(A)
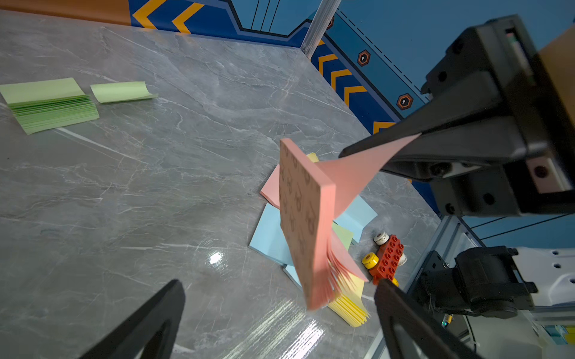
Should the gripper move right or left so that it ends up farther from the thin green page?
Right.
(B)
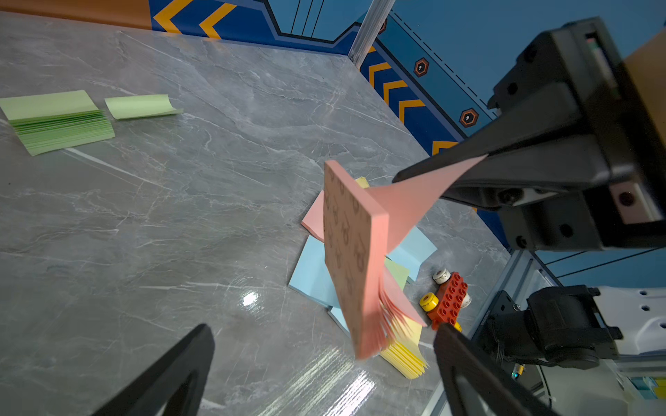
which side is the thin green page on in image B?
Left.
